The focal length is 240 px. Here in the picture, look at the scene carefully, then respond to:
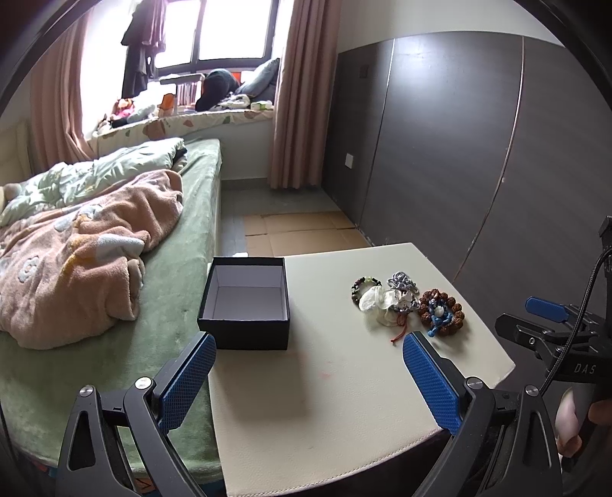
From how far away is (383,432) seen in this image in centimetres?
20.0

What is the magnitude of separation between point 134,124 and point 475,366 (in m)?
2.167

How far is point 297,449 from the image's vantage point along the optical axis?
184 millimetres

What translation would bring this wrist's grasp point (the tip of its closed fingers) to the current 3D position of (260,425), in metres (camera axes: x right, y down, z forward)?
(-0.049, 0.130, 0.070)

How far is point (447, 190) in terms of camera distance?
73.8 centimetres

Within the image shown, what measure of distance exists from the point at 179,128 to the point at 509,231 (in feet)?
6.279

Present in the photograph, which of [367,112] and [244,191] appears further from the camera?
[244,191]

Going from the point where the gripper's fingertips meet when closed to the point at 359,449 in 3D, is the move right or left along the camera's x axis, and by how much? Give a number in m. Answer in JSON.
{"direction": "right", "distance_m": 0.053}

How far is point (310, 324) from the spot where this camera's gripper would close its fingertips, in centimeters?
19.3

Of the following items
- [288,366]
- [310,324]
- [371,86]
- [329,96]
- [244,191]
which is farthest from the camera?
[244,191]

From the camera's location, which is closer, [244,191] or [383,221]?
[383,221]

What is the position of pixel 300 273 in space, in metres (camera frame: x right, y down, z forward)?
(-0.013, 0.013, 0.399)

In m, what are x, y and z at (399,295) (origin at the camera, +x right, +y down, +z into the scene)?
(0.144, 0.047, 0.350)

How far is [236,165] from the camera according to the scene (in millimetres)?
1631

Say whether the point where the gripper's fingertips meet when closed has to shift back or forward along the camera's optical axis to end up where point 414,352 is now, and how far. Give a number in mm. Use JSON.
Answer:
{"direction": "back", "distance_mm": 35}

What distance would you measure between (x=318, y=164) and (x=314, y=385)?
1715 mm

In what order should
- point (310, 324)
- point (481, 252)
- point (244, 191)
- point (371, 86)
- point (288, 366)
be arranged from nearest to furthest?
point (288, 366) < point (310, 324) < point (481, 252) < point (371, 86) < point (244, 191)

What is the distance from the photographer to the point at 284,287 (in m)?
0.291

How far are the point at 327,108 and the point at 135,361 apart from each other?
177.0cm

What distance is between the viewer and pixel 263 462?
0.168 m

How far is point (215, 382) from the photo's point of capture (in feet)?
0.756

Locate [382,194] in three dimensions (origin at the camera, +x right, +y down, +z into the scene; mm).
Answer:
(385, -372, 1140)

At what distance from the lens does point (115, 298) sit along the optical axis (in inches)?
9.58

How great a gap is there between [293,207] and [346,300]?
1.315m

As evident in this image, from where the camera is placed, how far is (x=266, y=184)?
1.805m

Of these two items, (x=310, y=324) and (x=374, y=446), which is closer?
(x=374, y=446)

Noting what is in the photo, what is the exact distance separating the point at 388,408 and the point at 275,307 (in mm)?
204
